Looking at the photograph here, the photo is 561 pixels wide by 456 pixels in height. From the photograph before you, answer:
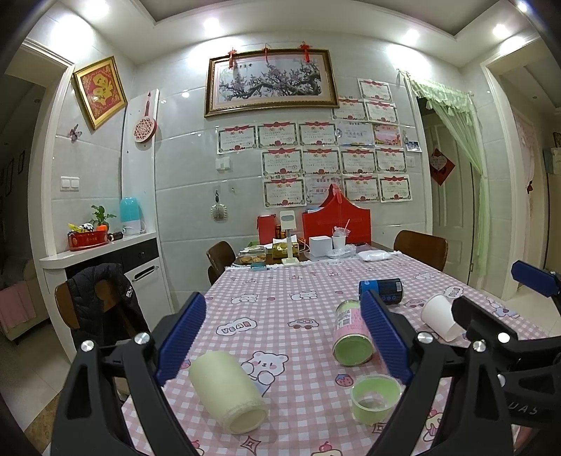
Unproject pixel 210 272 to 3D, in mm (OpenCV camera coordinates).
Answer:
(-341, 177, 975)

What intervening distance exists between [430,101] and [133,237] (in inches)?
100.35

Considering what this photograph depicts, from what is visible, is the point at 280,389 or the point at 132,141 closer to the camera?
the point at 280,389

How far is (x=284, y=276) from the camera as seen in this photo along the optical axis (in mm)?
784

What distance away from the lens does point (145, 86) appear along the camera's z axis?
1.27m

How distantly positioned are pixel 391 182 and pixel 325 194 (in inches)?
20.54

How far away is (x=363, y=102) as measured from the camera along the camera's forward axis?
1.32 meters

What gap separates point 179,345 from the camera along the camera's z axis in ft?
0.26

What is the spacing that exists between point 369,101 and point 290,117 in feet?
2.09

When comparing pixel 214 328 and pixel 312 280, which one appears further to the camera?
pixel 312 280

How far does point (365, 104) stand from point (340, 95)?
0.20 meters

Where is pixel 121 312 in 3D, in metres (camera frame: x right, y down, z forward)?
(-0.772, 0.369, 0.775)

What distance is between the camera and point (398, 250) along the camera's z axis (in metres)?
1.12

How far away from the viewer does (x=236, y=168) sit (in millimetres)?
1395

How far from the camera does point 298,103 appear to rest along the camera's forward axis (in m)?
1.32

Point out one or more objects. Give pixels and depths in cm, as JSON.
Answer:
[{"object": "cream cup", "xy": [228, 391], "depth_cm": 19.3}]

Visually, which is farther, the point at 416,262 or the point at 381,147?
the point at 381,147

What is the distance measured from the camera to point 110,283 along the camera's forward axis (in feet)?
2.45
